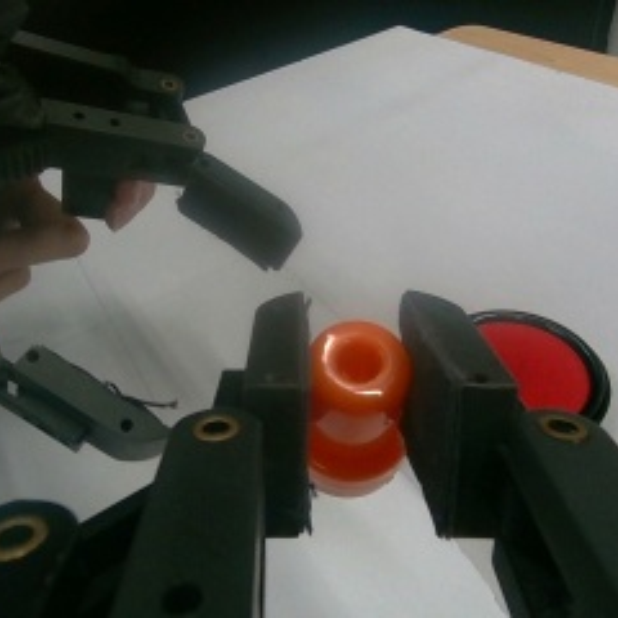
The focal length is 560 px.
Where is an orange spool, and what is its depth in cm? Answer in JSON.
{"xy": [361, 369], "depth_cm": 9.5}
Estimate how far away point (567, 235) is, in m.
0.288
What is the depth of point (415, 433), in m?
0.088
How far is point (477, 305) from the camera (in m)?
0.260
